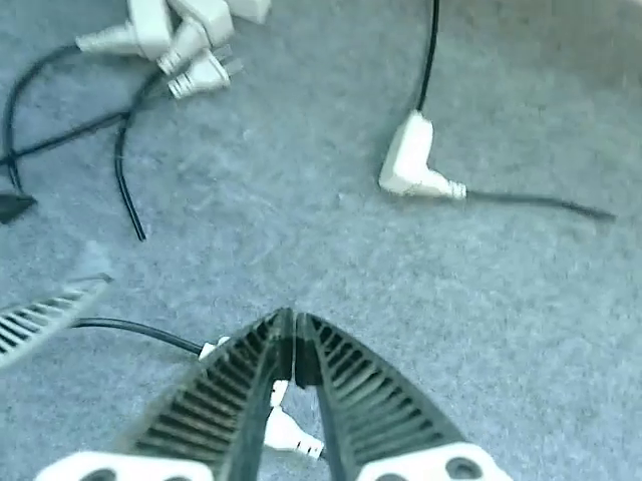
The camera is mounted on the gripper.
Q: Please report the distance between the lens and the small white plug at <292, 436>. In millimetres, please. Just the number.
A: 283
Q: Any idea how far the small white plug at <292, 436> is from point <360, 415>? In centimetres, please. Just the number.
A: 21.4
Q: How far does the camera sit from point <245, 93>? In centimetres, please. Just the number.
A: 31.3
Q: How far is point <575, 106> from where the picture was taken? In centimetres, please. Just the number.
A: 35.5
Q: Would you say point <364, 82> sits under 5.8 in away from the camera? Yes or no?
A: no
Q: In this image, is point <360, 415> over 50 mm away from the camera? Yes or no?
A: yes
